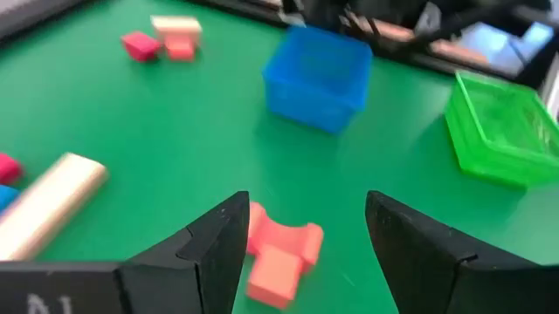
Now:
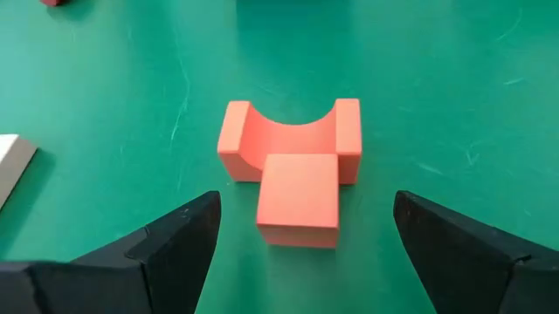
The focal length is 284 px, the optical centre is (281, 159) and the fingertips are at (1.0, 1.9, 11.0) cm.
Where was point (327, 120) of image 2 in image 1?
[301, 235]
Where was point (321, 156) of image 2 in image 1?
[292, 255]
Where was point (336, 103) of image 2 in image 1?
[308, 224]
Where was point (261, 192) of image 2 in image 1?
[255, 265]
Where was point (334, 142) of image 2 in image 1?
[302, 249]
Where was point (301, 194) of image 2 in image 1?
[278, 276]
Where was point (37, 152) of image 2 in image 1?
[107, 178]
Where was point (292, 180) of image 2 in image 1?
[275, 266]
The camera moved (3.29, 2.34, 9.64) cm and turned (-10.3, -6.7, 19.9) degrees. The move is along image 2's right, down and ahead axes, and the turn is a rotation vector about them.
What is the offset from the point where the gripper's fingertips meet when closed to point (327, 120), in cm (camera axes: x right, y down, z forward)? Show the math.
Same point in image 1: (301, 235)
Lens distortion: small
With the camera's turn undone = (301, 235) rotated by (10.3, 6.7, -19.9) degrees = (349, 167)
Shift in y = 167 − 120 = 47 px
Pixels from centre = 167 − 159 = 8 px
Depth = (focal length × move down − pixels from centre × move ahead) / shift = (284 × 2.34 − 8 × 9.64) / 47 = (664.56 − 77.12) / 47 = 587.44 / 47 = 12.5 cm
Right of the camera = (x − centre x) × depth / focal length = (327 − 281) × 12.5 / 284 = 2.0 cm
Down from the camera = (y − centre y) × depth / focal length = (120 − 159) × 12.5 / 284 = -1.7 cm
Offset = (right, down, depth) − fingertips = (2.0, -1.7, 12.5) − (1.0, 1.9, 11.0) = (1.0, -3.6, 1.5) cm
Between the fingers? no
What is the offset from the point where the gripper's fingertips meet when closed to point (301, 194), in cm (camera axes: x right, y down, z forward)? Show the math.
Same point in image 1: (278, 276)
Lens distortion: small
With the camera's turn undone = (278, 276) rotated by (10.3, 6.7, -19.9) degrees = (340, 211)
Shift in x = 340 − 301 = 39 px
Pixels from centre = 340 − 281 = 59 px
Depth = (focal length × move right − pixels from centre × move ahead) / shift = (284 × 3.29 − 59 × 9.64) / 39 = (934.36 − 568.76) / 39 = 365.6 / 39 = 9.4 cm
Right of the camera = (x − centre x) × depth / focal length = (301 − 281) × 9.4 / 284 = 0.7 cm
Down from the camera = (y − centre y) × depth / focal length = (194 − 159) × 9.4 / 284 = 1.2 cm
Offset = (right, down, depth) − fingertips = (0.7, 1.2, 9.4) − (1.0, 1.9, 11.0) = (-0.3, -0.7, -1.6) cm
Between the fingers? maybe
